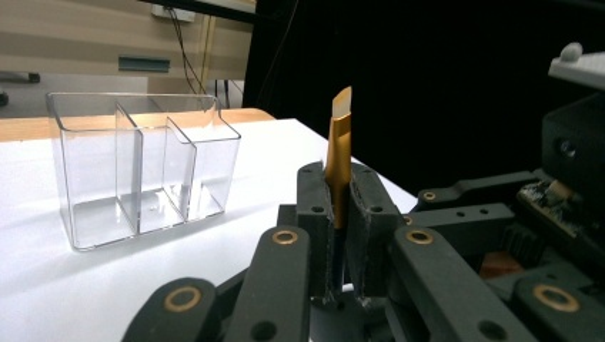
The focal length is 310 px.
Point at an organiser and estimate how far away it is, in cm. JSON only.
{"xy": [146, 146], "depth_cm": 21.7}
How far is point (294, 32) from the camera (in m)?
1.28
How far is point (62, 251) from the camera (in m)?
0.23
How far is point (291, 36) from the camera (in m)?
1.29
